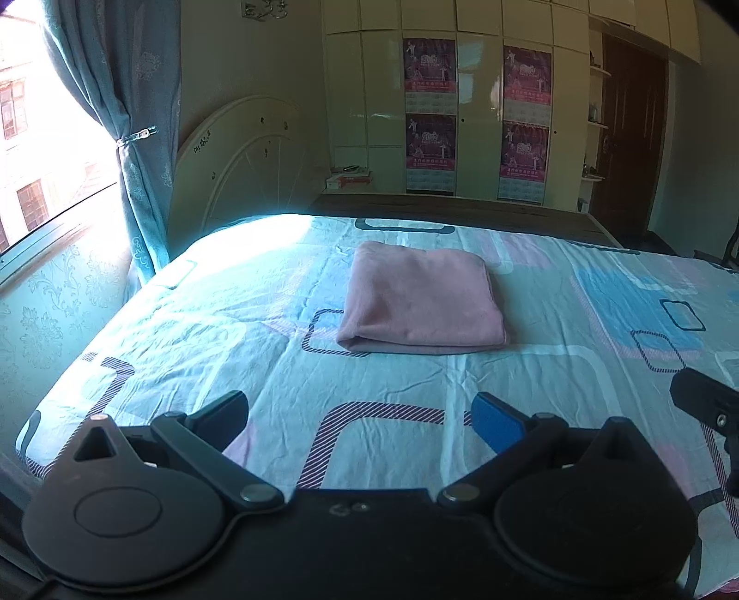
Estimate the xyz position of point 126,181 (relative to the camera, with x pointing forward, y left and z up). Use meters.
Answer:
(0.665, 0.589, 0.328)

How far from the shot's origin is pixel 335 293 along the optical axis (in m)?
0.649

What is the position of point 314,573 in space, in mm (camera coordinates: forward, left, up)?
(41, 7, -40)

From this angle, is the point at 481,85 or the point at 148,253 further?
the point at 481,85

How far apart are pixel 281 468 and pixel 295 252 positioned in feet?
1.763

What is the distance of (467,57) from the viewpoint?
1.948m

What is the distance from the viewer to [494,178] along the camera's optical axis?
2481 mm

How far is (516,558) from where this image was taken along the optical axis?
41mm

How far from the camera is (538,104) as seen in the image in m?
2.039

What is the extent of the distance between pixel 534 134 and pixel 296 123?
1827 millimetres

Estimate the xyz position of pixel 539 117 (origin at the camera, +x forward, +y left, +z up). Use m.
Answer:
(2.098, -1.394, 1.528)

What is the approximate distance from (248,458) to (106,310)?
0.764 m

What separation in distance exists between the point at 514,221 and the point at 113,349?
2.018 meters

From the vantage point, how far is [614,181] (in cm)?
257.8

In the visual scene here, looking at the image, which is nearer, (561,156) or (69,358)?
(69,358)

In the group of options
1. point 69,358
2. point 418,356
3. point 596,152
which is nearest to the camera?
point 418,356

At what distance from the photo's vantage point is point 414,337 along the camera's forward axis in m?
0.506

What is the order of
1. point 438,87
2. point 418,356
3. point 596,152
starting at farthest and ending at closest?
point 596,152 → point 438,87 → point 418,356

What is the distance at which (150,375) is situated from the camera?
455mm

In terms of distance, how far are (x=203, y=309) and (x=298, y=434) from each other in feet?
1.115

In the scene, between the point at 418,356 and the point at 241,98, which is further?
the point at 241,98

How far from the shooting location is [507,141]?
89.92 inches

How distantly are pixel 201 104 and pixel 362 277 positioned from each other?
104.4 cm
